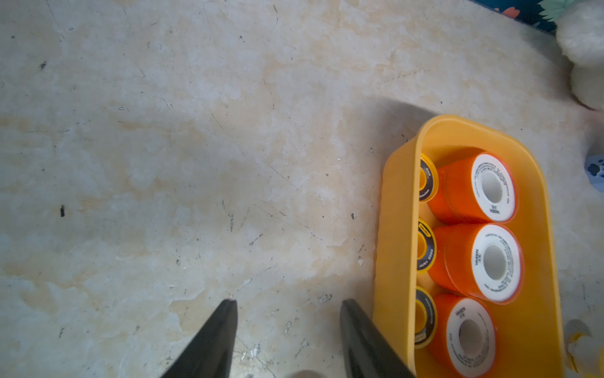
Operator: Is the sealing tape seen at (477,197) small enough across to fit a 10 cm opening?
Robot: yes
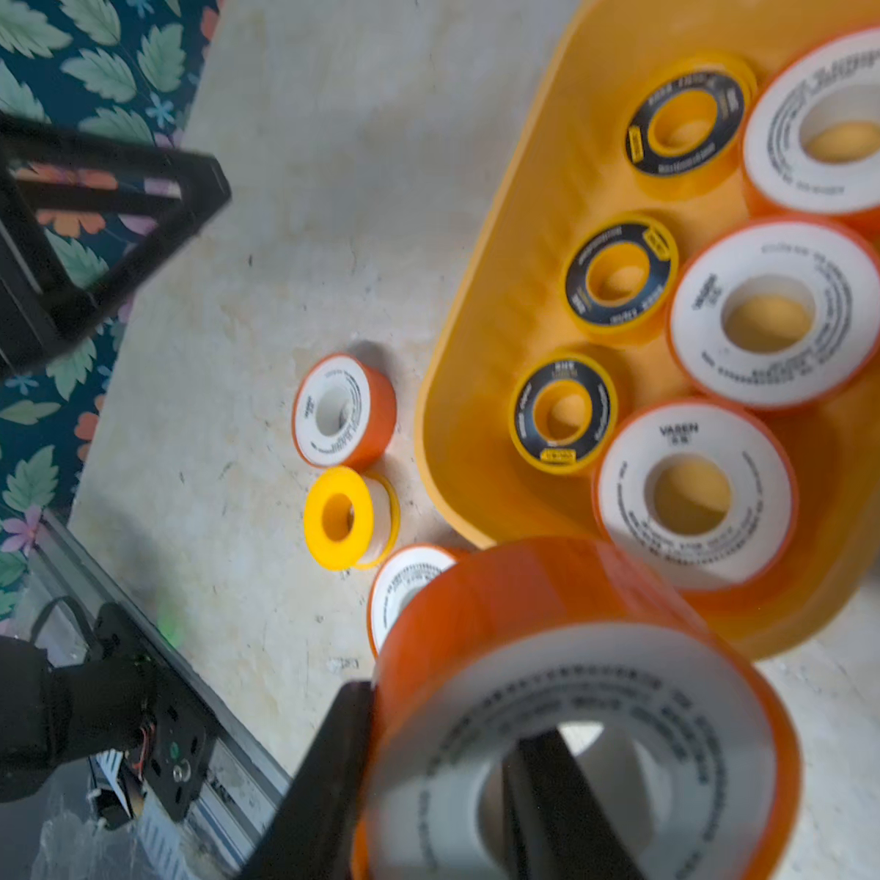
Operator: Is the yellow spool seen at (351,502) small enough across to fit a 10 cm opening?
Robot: yes
